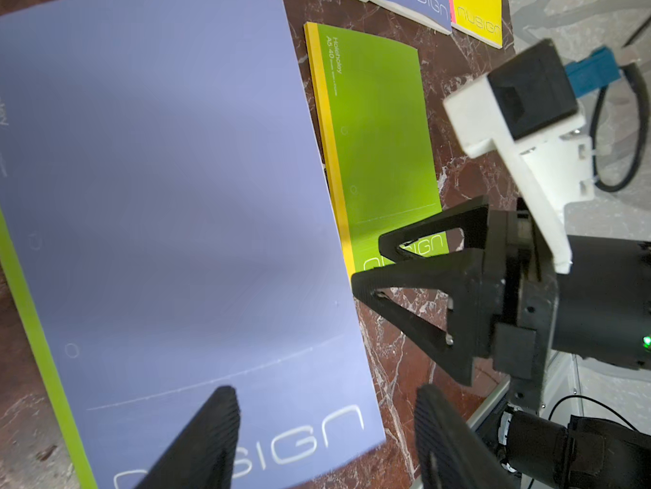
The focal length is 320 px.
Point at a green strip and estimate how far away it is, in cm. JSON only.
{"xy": [31, 326], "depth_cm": 14.8}
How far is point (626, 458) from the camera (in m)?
0.309
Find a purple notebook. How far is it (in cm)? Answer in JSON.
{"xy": [128, 112], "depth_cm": 12.7}
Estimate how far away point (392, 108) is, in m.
0.315
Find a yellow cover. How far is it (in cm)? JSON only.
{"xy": [471, 7], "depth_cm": 43.5}
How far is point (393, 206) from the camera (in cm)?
30.7
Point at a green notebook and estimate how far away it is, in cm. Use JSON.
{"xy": [365, 68], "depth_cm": 29.3}
